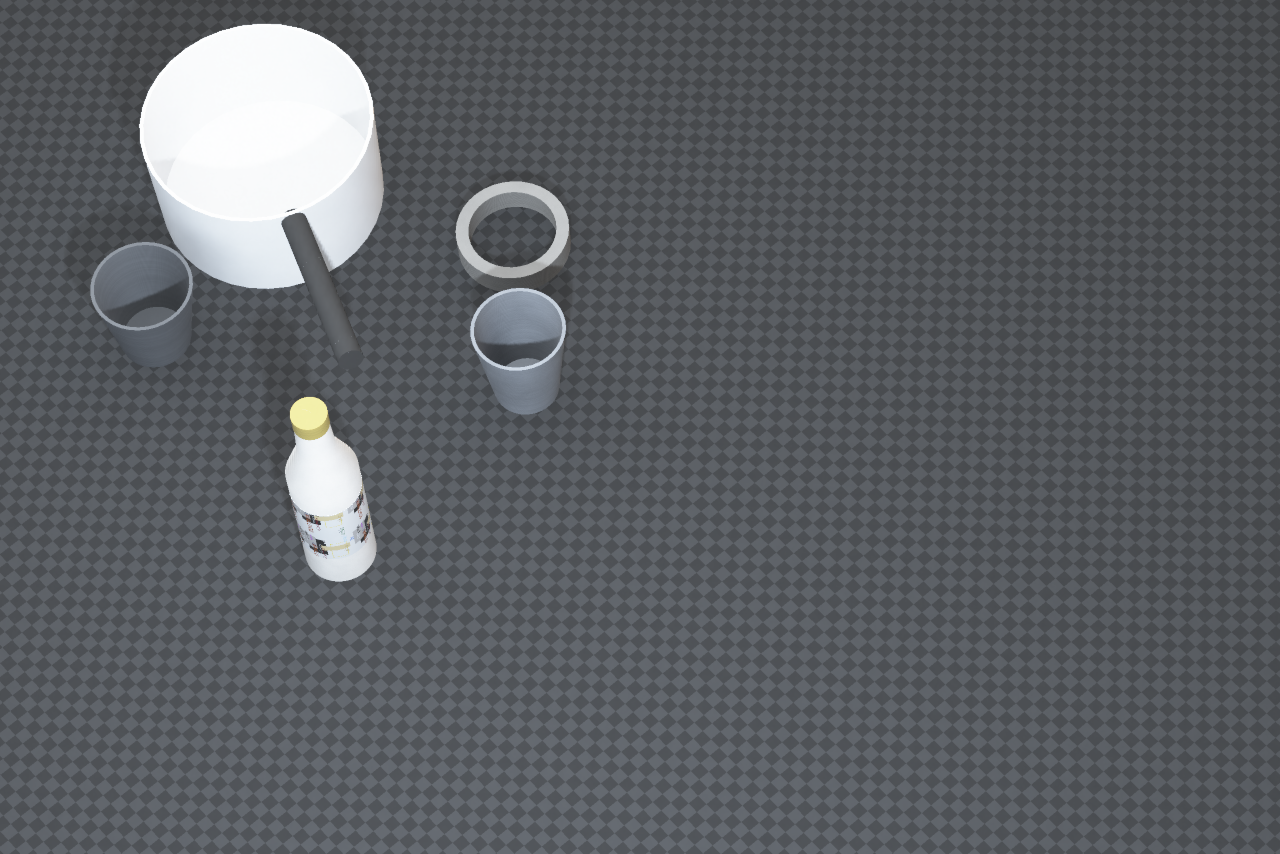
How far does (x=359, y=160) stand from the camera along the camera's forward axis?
12.940ft

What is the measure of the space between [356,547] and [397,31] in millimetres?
545

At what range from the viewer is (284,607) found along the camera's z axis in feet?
12.70

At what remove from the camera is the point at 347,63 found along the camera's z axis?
157.54 inches

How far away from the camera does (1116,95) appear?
4.07 m

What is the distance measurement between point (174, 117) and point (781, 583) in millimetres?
685

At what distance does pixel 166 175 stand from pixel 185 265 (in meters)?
0.16

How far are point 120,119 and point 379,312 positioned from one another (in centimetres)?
31.2

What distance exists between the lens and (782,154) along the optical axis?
159.86 inches

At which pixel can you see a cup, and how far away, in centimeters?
[520,347], 395.7 centimeters

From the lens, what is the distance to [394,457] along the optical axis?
154.86 inches

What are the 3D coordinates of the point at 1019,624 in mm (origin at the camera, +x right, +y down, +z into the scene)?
(311, 162, 3824)

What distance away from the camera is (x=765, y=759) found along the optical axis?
148.71 inches

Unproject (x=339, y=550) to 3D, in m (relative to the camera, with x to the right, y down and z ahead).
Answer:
(-0.247, 0.101, 3.831)

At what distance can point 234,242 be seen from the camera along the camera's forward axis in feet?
12.98
